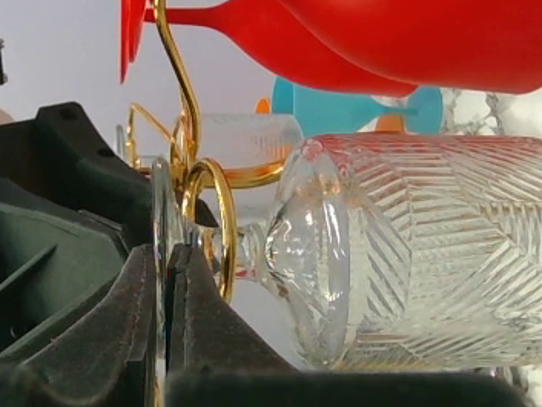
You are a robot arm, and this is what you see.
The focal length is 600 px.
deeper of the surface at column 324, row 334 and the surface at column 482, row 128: surface at column 482, row 128
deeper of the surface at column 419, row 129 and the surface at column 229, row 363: surface at column 419, row 129
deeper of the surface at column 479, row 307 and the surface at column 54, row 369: surface at column 479, row 307
